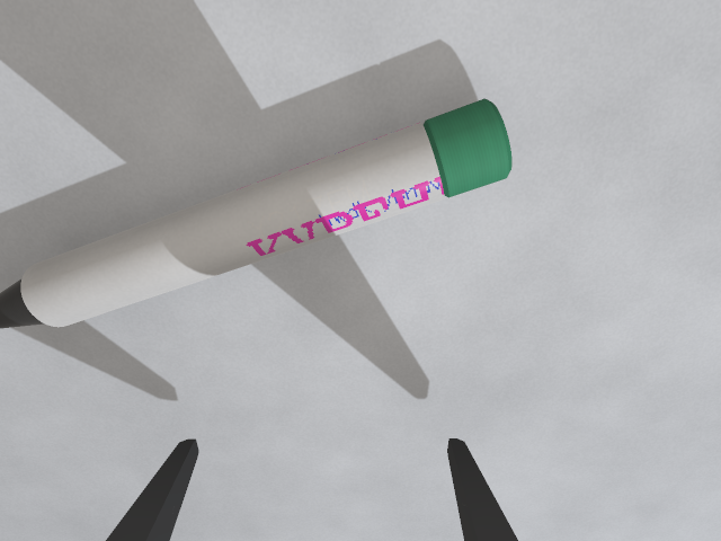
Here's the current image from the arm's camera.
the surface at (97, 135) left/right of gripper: Left.
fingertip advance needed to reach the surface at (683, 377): 12 mm.
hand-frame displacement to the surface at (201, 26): Left by 20 mm / up by 109 mm / forward by 8 mm.
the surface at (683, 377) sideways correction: Right by 110 mm.
